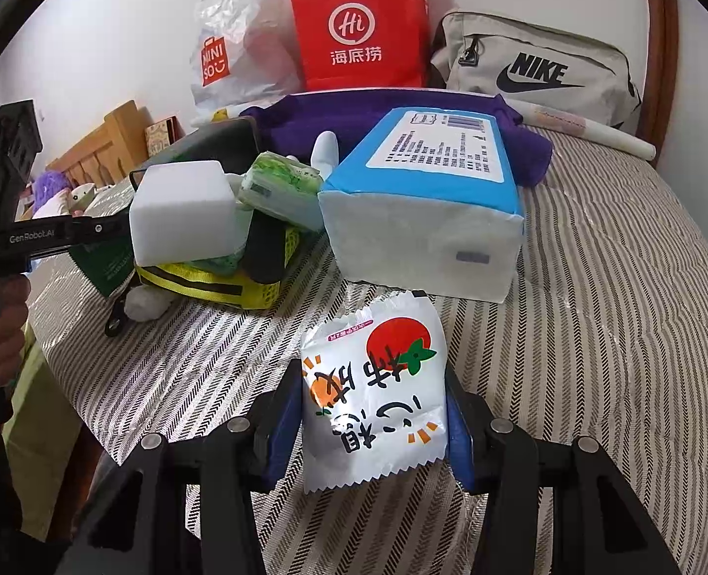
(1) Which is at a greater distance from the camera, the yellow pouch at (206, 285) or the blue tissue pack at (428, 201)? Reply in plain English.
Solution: The yellow pouch is further away.
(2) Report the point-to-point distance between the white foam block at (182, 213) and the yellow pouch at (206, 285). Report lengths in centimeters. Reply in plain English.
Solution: Roughly 4.7cm in a straight line.
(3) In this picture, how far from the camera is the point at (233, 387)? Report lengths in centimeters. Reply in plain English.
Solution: It's about 13.1cm away.
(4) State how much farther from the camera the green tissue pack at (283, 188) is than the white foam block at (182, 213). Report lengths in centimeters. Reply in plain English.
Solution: About 4.4cm.
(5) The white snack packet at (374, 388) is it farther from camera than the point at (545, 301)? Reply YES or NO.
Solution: NO.
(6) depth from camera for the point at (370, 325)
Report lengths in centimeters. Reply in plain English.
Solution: It's roughly 11.1cm from the lens.
